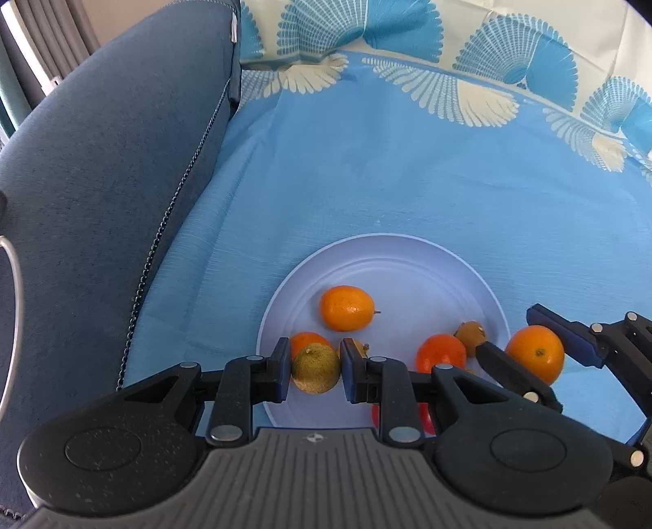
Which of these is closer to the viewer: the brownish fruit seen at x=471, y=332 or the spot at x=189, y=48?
brownish fruit seen at x=471, y=332
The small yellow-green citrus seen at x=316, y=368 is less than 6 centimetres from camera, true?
No
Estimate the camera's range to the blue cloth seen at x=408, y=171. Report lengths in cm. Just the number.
29.2
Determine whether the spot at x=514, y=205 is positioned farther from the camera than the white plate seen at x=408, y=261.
Yes
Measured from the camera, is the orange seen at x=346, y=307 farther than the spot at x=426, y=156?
No
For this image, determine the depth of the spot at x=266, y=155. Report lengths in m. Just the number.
0.296
